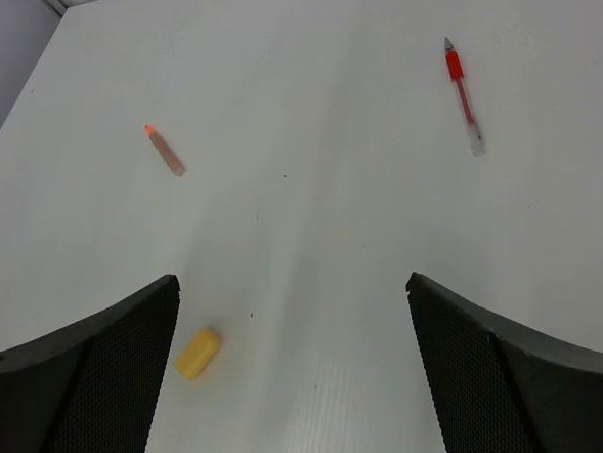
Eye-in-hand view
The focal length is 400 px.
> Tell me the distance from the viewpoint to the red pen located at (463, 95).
Approximately 35.3cm
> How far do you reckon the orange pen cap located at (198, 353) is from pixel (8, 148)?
Approximately 50.6cm
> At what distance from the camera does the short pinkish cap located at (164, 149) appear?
Approximately 46.2cm
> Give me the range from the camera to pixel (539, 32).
Approximately 35.8cm
